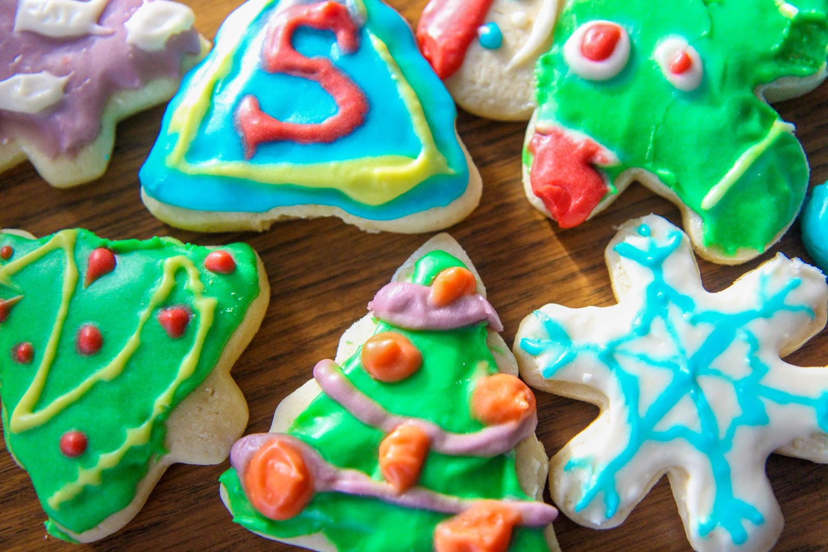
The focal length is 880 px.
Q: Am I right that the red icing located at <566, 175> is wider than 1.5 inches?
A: no
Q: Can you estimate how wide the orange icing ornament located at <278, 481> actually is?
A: 0.7 inches
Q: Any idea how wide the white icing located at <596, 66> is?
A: 0.6 inches
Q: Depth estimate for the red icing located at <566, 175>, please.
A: 8.1 inches
